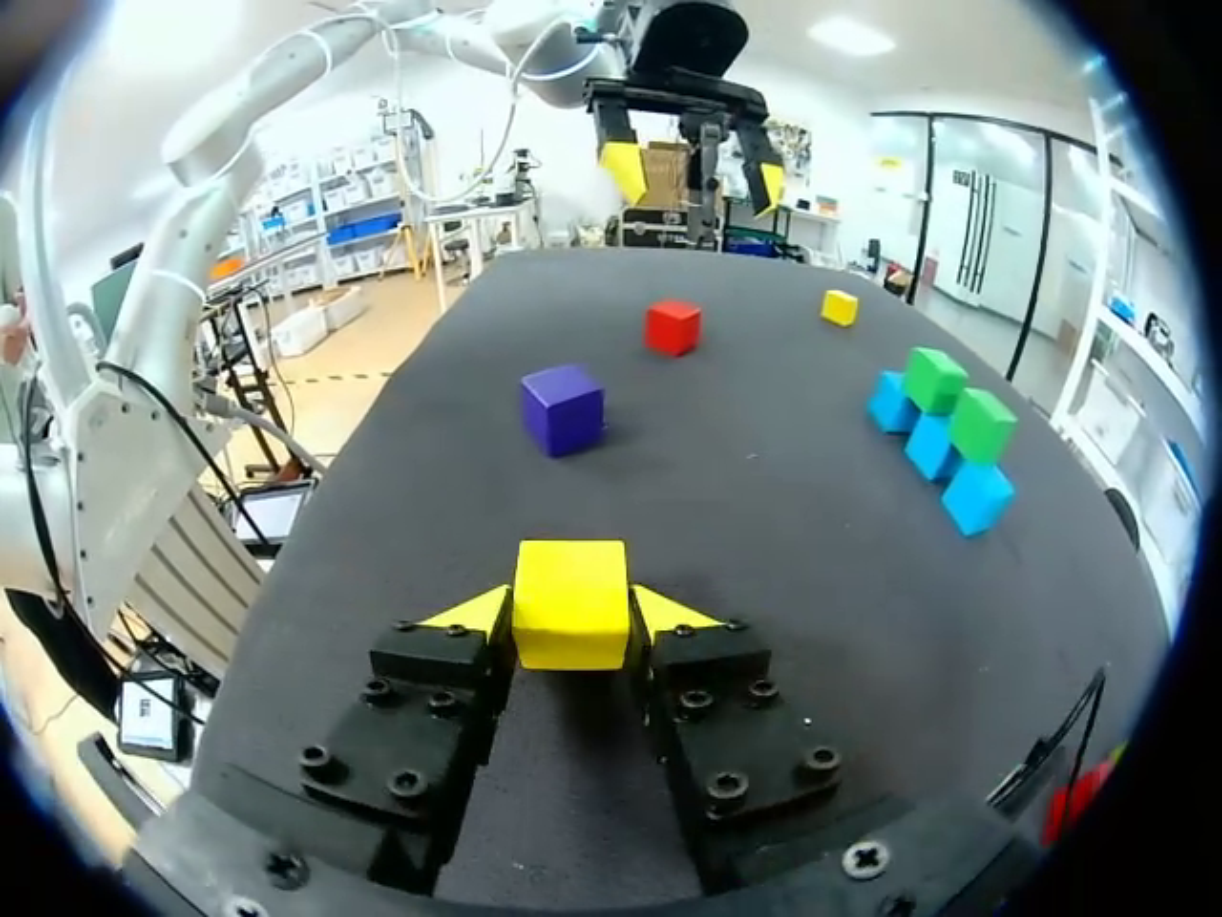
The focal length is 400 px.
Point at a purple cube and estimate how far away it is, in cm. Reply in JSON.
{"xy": [562, 400], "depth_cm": 17.8}
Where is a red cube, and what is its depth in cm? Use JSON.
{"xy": [673, 323], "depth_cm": 26.9}
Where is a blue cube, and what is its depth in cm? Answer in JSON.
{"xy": [892, 409], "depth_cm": 20.1}
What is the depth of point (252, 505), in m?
0.70
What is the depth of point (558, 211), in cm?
355.3
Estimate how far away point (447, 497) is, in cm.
17.3
